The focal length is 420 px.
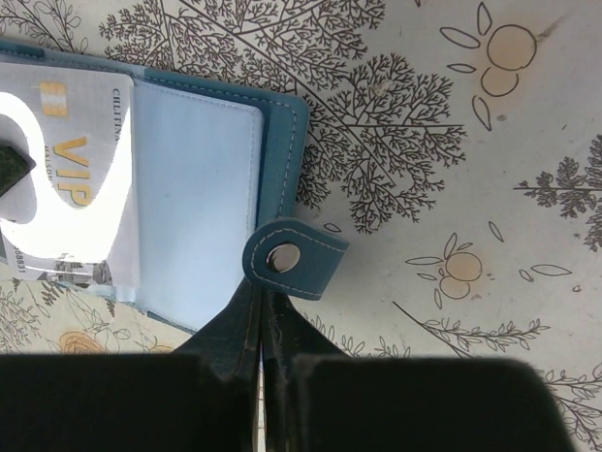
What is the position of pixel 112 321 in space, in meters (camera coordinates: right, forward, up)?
(-0.090, 0.193, -0.046)

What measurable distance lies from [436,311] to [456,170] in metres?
0.05

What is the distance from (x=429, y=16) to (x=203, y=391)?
105 mm

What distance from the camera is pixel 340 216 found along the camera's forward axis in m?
0.14

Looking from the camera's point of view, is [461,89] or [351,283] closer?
[461,89]

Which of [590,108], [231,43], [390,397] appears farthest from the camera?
[231,43]

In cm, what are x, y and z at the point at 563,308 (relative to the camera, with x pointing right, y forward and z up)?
(7.4, 12.4, -2.4)

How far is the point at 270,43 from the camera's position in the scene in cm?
12.1

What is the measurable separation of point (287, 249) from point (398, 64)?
0.197 ft

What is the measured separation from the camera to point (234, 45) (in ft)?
0.41

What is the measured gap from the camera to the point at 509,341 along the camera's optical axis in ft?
0.44

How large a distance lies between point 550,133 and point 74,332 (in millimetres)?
219

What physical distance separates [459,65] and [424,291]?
67 mm

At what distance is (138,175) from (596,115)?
0.440 ft

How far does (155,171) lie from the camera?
0.468 ft

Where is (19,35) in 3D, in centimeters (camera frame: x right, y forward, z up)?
(-10.5, 14.7, 7.1)

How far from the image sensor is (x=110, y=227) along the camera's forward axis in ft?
0.51

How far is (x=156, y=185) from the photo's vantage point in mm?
145

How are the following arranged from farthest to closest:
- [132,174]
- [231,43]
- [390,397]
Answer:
[132,174], [231,43], [390,397]

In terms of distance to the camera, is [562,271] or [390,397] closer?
[390,397]

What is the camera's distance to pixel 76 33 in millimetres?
139

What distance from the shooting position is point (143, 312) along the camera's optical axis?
0.592ft

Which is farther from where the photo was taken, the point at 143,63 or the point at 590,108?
the point at 143,63
